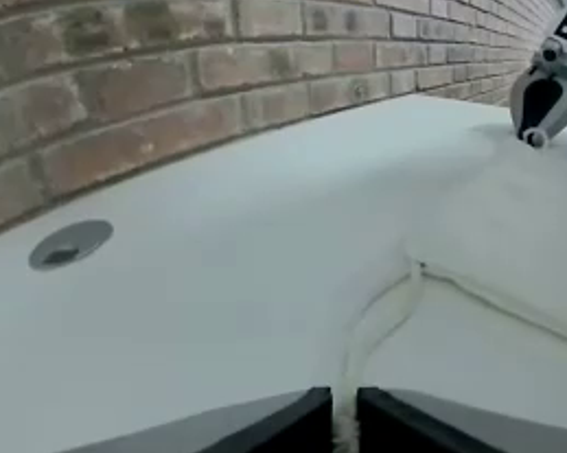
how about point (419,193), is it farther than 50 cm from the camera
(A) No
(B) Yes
(A)
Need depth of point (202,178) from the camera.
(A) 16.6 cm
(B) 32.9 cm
(B)
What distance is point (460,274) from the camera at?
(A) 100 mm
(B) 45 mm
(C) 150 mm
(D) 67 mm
(C)
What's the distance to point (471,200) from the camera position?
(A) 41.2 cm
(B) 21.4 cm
(B)
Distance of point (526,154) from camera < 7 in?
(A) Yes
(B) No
(B)
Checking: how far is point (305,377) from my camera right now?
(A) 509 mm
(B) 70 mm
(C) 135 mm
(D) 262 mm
(C)
